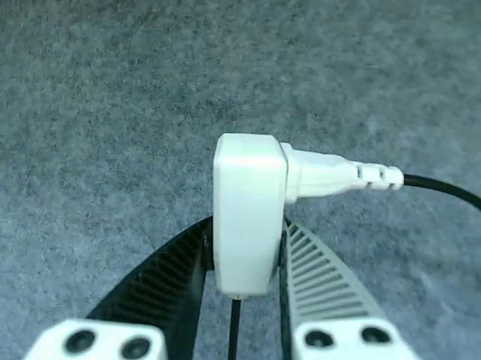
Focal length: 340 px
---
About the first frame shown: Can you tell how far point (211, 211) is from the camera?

about 18.3 centimeters

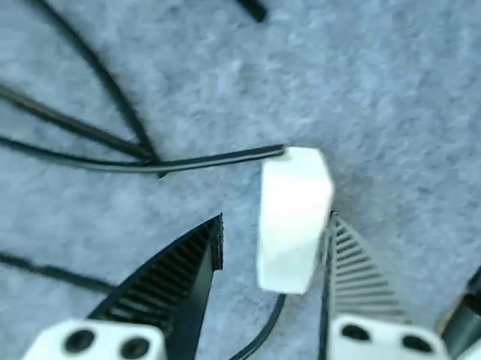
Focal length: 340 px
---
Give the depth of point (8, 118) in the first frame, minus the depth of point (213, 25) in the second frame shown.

12.3 centimeters

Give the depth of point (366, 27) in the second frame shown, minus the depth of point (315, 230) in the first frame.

-5.6 centimeters

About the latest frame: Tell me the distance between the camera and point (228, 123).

about 12.3 centimeters

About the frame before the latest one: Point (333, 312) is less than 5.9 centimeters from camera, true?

no

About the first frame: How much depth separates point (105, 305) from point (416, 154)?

about 6.8 centimeters

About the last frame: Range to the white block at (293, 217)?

about 11.0 centimeters

